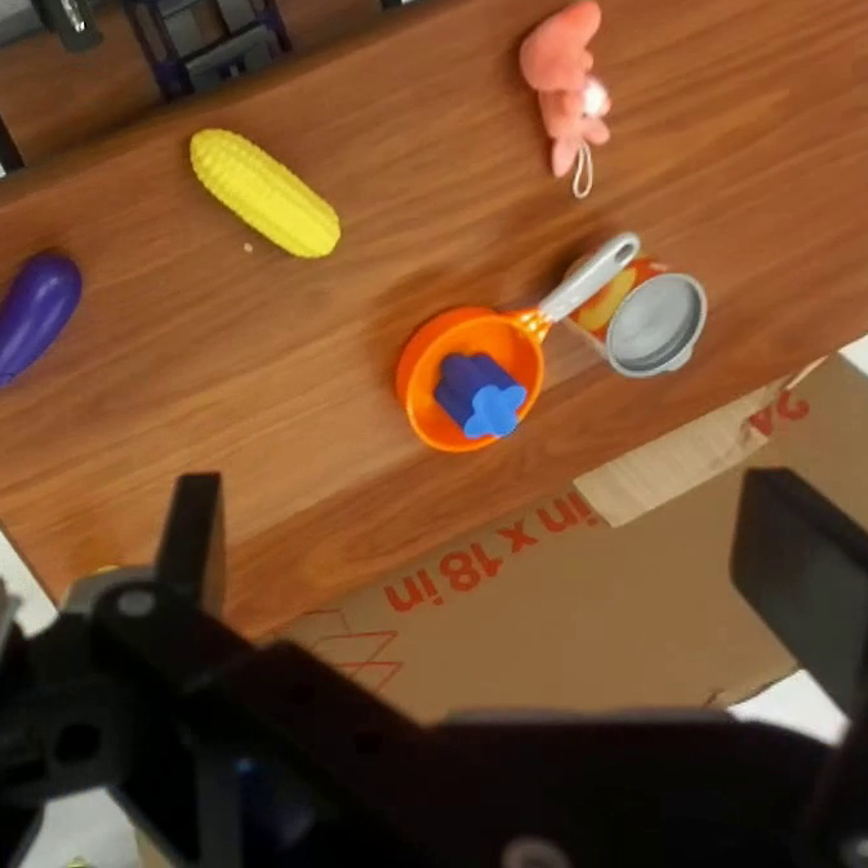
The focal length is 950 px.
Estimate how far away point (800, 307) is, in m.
0.635
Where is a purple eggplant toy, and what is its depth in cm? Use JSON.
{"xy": [30, 320], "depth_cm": 46.5}
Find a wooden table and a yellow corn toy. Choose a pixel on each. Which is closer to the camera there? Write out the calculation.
Wooden table: pixel (265, 378), depth ≈ 54.5 cm
Yellow corn toy: pixel (265, 194), depth ≈ 45.0 cm
Compare the depths: 45.0 < 54.5
Closer: yellow corn toy
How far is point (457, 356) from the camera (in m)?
0.537
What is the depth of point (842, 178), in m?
0.588
